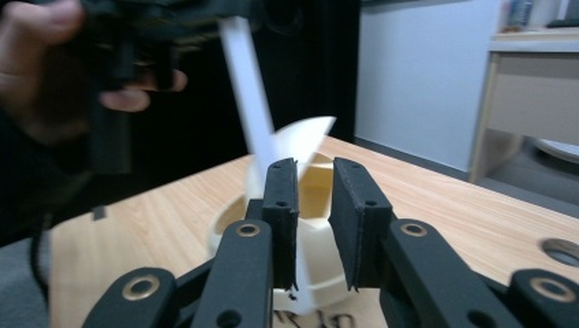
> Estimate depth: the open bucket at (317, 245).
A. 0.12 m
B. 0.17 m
B
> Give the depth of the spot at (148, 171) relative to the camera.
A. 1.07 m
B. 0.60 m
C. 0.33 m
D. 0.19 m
A
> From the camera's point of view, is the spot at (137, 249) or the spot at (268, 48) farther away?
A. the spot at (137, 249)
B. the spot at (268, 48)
B
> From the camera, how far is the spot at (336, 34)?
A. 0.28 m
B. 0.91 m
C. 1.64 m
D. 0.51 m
C
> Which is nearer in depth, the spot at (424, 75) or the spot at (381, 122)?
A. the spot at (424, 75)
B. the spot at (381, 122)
A
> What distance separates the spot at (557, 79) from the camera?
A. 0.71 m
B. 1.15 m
B
